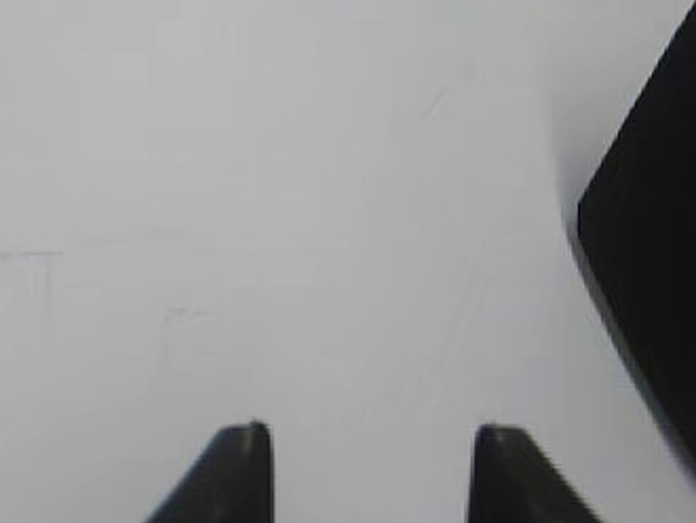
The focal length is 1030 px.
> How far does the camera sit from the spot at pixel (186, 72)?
490 mm
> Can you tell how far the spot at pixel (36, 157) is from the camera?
447 mm
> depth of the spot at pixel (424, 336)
401 mm
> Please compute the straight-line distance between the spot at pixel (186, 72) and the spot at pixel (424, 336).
183 mm
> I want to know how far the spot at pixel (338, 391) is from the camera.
384 mm
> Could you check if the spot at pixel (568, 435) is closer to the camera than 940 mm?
yep
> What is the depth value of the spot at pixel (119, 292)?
404 mm
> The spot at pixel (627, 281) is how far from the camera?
393 mm
